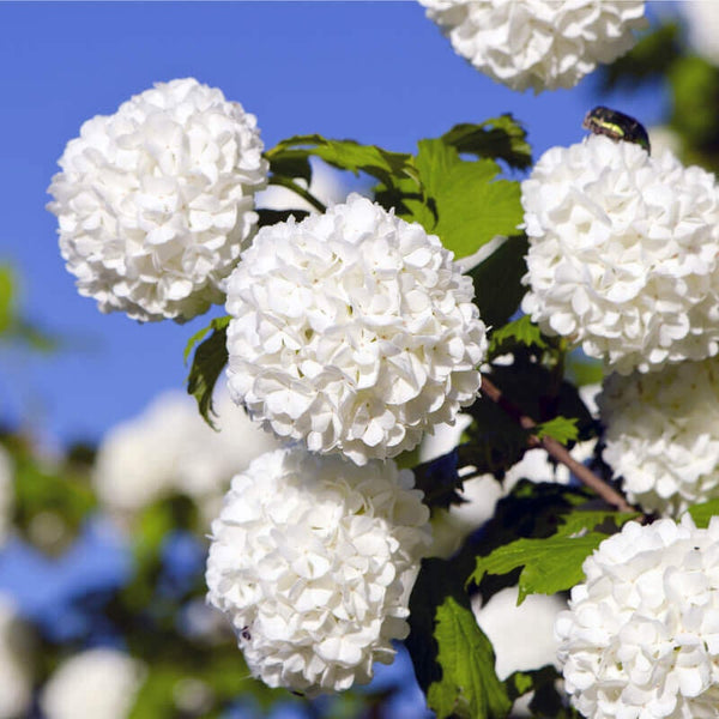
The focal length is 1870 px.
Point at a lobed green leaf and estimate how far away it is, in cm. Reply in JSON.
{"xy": [207, 364], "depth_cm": 52.4}
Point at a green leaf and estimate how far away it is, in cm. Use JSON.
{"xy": [551, 554], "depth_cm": 48.2}
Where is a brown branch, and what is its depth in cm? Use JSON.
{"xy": [557, 449], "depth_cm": 52.1}
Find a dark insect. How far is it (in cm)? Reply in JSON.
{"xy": [616, 126], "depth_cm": 52.6}
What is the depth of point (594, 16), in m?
0.539
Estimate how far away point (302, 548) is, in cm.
47.7
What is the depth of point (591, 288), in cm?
48.8
